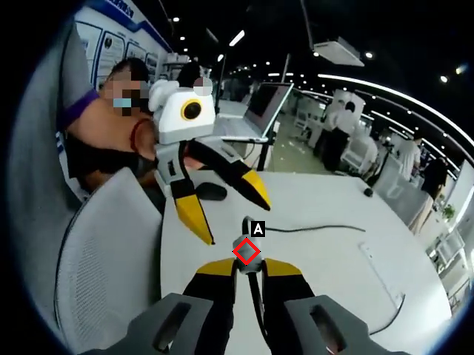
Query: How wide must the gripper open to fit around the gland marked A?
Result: 0.017 metres.
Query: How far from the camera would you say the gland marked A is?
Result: 0.104 metres.
